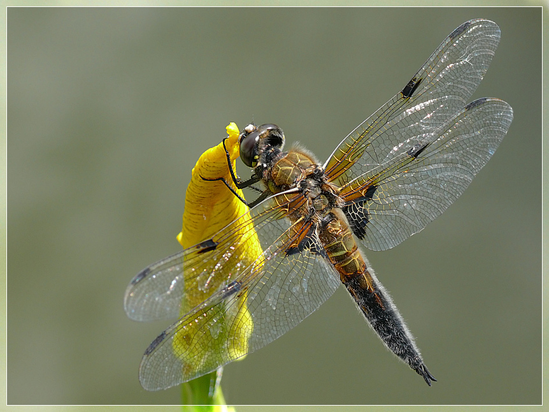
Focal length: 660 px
Input: Estimate, in the real 3D scene, the distance from the dragonfly near <325, 220> to the yellow flower near <200, 228>. A rough figure will do.
Output: about 19 mm
Input: distance from camera to the dragonfly near <325, 220>? A rough figure will do.
Output: about 95 mm
Input: how far apart the surface at <201, 177> and the surface at <307, 166>
A rough figure will do.
Output: about 19 mm
Input: depth of the yellow flower near <200, 228>
A rough figure will do.
Output: about 87 mm
Input: 40 mm — is the surface at <201, 177> closer than that to the camera? Yes or no?
Output: no
